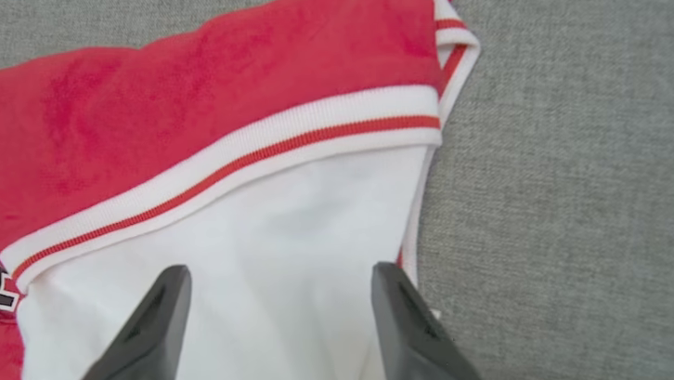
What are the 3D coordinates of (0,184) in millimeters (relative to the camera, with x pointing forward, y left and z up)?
(156, 124, 2)

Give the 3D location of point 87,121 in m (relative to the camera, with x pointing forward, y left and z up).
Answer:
(0.147, 0.084, 0.023)

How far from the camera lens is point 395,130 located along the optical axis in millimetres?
127

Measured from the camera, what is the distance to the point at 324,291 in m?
0.130

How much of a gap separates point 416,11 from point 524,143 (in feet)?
0.156

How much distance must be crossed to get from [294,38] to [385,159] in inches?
1.84

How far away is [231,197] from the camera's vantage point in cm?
13.6

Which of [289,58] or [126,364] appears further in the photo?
[289,58]

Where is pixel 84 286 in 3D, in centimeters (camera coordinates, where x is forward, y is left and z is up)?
(14.1, 8.2, -3.2)

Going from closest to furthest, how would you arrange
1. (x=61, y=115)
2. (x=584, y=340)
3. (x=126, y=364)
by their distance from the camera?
1. (x=126, y=364)
2. (x=584, y=340)
3. (x=61, y=115)

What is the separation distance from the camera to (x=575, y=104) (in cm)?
13.6

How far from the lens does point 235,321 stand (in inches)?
5.16

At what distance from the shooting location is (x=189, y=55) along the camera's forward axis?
0.143 meters

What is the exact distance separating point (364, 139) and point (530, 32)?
0.060 meters

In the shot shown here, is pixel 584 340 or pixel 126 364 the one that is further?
pixel 584 340

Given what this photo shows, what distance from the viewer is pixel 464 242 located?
0.136 metres

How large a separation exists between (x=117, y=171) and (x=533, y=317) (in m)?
0.133

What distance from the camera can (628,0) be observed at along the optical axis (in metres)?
0.138

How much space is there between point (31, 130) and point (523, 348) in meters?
0.169

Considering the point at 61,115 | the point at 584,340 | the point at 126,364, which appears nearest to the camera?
the point at 126,364

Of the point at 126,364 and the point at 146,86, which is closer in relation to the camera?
the point at 126,364

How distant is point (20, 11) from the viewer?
18.7 centimetres

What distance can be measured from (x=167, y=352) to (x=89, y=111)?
10.1cm
